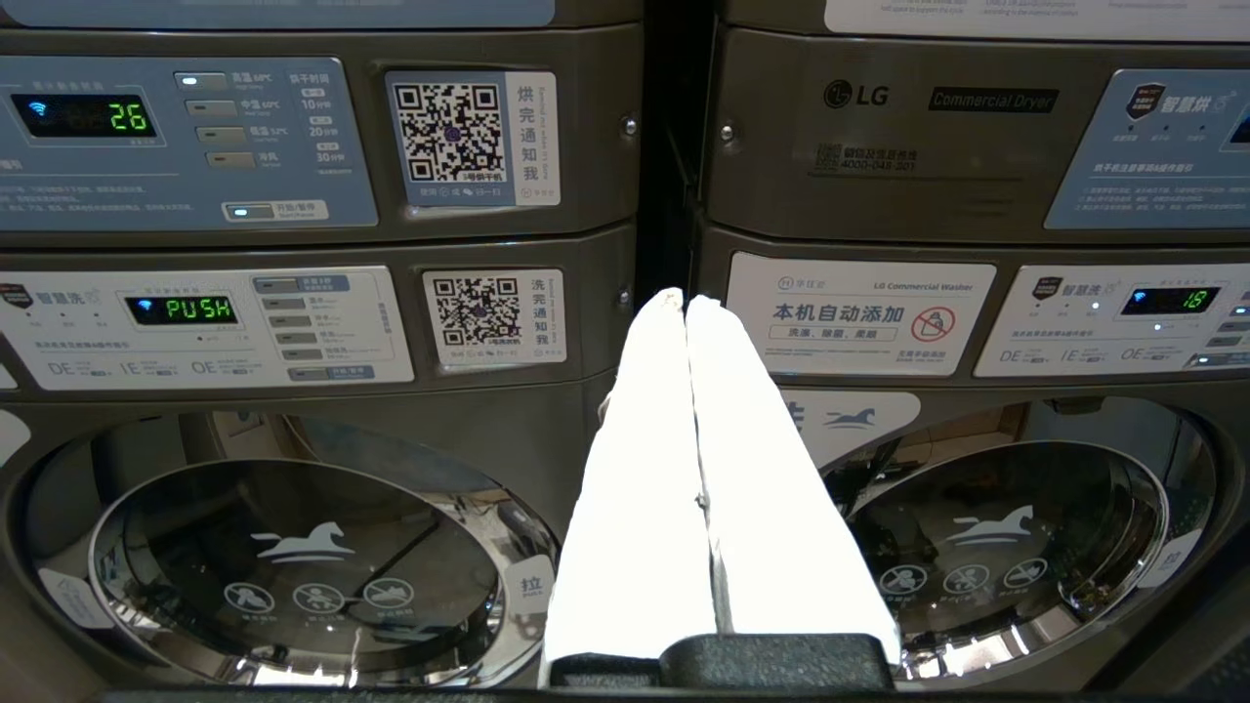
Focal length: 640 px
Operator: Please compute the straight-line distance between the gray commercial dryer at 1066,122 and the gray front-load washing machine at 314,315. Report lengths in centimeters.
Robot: 50.9 cm
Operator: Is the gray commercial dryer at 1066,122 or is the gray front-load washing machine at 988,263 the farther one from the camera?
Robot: the gray front-load washing machine
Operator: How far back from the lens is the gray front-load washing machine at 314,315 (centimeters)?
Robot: 45.4 cm
